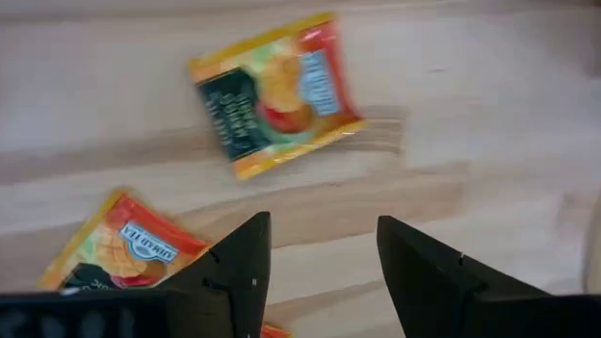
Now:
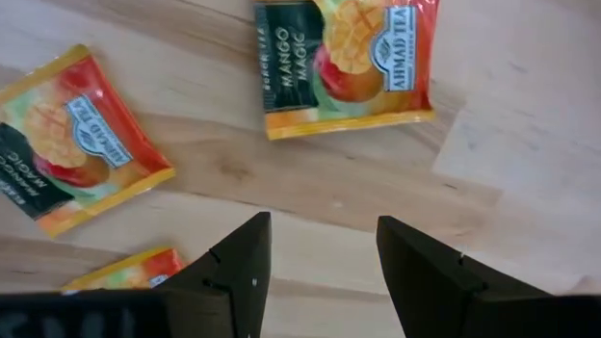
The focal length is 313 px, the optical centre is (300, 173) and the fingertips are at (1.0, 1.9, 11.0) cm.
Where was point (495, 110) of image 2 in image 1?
[430, 106]
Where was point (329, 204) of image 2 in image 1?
[336, 222]
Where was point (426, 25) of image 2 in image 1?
[333, 58]
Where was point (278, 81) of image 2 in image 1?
[235, 135]
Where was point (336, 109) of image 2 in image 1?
[288, 141]
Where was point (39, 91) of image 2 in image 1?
[98, 230]
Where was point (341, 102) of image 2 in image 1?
[290, 135]
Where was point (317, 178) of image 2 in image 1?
[315, 206]
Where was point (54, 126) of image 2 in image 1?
[116, 251]
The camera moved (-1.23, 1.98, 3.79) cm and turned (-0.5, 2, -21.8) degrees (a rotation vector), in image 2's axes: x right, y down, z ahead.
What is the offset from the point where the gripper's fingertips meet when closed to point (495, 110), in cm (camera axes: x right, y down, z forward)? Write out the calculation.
Match in image 1: (430, 106)
Lens distortion: small
Corrected for the turn = (430, 106) rotated by (0.5, -2, 21.8) degrees = (434, 155)
Shift in x = 434 - 495 = -61 px
Pixels from centre = 434 - 300 = 134 px
Depth = (focal length * move right - pixels from centre * move ahead) / shift = (313 * (-1.23) - 134 * 3.79) / (-61) = (-384.99 - 507.86) / (-61) = -892.85 / (-61) = 14.6 cm
Right of the camera = (x - centre x) * depth / focal length = (495 - 300) * 14.6 / 313 = 9.1 cm
Down from the camera = (y - centre y) * depth / focal length = (110 - 173) * 14.6 / 313 = -2.9 cm
From the fingertips = (right, down, depth) - fingertips = (9.1, -2.9, 14.6) - (1.0, 1.9, 11.0) = (8.1, -4.8, 3.6) cm
Between the fingers? no
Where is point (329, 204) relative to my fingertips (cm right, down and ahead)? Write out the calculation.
Match in image 1: (336, 222)
Lens distortion: small
Corrected for the turn = (336, 222) rotated by (0.5, -2, 21.8) degrees = (305, 227)
Shift in x = 305 - 329 = -24 px
Pixels from centre = 305 - 300 = 5 px
Depth = (focal length * move right - pixels from centre * move ahead) / shift = (313 * (-1.23) - 5 * 3.79) / (-24) = (-384.99 - 18.95) / (-24) = -403.94 / (-24) = 16.8 cm
Right of the camera = (x - centre x) * depth / focal length = (329 - 300) * 16.8 / 313 = 1.6 cm
Down from the camera = (y - centre y) * depth / focal length = (204 - 173) * 16.8 / 313 = 1.7 cm
From the fingertips = (right, down, depth) - fingertips = (1.6, 1.7, 16.8) - (1.0, 1.9, 11.0) = (0.6, -0.2, 5.8) cm
Between the fingers? no
